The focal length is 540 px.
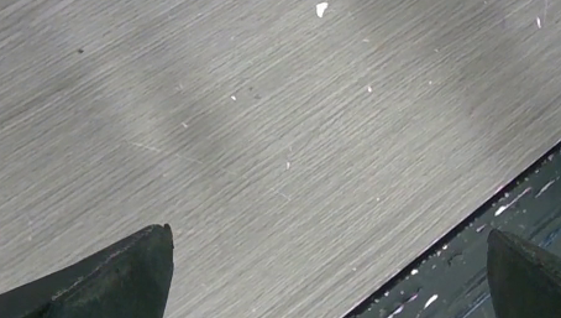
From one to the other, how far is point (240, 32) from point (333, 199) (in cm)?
12.7

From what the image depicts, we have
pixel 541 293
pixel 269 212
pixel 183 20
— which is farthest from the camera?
pixel 269 212

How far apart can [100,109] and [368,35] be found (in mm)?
179

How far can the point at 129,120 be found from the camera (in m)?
0.325

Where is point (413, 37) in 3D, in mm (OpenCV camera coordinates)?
(95, -86, 375)

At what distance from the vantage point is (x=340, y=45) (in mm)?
359

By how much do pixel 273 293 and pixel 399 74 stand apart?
17.6cm

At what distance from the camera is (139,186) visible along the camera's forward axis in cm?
33.1

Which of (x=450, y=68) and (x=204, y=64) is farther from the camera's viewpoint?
(x=450, y=68)

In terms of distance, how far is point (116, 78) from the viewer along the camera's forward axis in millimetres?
321

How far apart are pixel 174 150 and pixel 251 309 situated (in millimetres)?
118

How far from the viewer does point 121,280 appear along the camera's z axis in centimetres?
11.7

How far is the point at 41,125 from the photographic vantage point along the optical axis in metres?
0.312

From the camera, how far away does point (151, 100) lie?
328 millimetres

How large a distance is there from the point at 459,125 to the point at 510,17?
94 millimetres

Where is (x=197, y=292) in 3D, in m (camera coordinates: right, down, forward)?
(-0.052, 0.086, 0.347)

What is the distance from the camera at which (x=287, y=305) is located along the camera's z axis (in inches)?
14.41

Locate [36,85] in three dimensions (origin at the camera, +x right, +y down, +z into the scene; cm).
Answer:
(-13.3, -4.0, 31.0)

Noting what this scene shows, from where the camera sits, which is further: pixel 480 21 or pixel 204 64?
pixel 480 21

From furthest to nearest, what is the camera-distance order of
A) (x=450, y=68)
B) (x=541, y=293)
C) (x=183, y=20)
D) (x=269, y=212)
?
(x=450, y=68) > (x=269, y=212) > (x=183, y=20) > (x=541, y=293)

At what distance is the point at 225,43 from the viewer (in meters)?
0.337

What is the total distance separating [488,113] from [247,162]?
19.3cm
